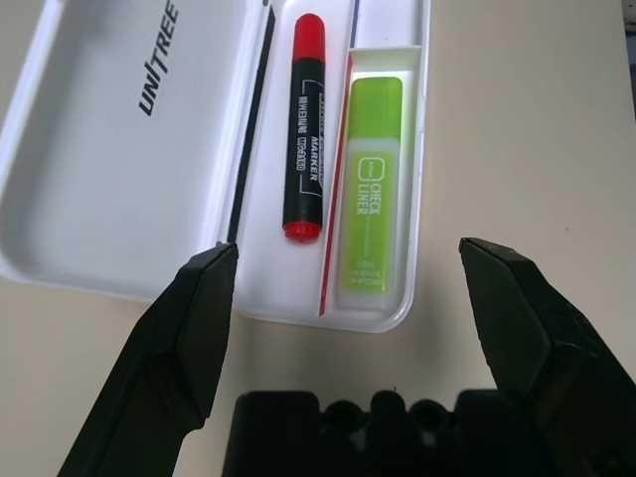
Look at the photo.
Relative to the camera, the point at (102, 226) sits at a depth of 13.7 centimetres.
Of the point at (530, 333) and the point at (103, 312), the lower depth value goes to the point at (530, 333).
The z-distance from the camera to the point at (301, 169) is 18.0 centimetres.
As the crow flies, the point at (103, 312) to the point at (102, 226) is 7.5 centimetres.
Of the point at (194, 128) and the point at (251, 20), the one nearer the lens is the point at (194, 128).
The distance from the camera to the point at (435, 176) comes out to 18.5 centimetres.
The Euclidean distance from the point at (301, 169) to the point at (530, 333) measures 12.3 centimetres.
